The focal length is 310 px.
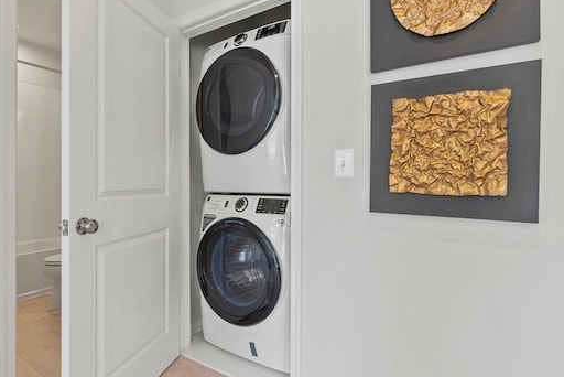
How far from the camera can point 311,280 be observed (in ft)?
4.45

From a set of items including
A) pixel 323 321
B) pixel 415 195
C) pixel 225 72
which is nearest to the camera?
pixel 415 195

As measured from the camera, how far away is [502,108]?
983mm

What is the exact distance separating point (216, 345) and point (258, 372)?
31cm

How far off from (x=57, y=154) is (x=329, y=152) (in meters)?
3.04

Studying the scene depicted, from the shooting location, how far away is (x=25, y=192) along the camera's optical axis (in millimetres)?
2763

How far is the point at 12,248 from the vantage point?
1.22 metres

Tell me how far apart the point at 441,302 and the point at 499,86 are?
2.32ft

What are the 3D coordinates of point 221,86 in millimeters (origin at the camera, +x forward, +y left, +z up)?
(1750, 347, 578)

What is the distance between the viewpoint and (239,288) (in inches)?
66.8

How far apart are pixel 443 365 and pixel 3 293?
5.54ft

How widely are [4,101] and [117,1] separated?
62 centimetres

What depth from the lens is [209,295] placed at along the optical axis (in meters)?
1.77

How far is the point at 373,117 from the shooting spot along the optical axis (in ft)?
3.93

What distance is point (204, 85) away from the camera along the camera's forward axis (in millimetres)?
1809

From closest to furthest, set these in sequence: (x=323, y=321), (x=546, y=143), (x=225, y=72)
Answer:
(x=546, y=143) → (x=323, y=321) → (x=225, y=72)

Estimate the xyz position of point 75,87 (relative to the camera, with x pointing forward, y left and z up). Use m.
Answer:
(1.04, 0.73, 0.36)

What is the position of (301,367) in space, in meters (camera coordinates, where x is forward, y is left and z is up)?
(1.39, -0.08, -0.79)

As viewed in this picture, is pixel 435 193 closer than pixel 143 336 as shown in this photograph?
Yes

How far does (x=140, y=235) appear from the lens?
142 cm

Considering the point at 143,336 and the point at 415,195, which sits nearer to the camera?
the point at 415,195

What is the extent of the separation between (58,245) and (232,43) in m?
2.80

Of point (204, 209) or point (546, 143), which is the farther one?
point (204, 209)
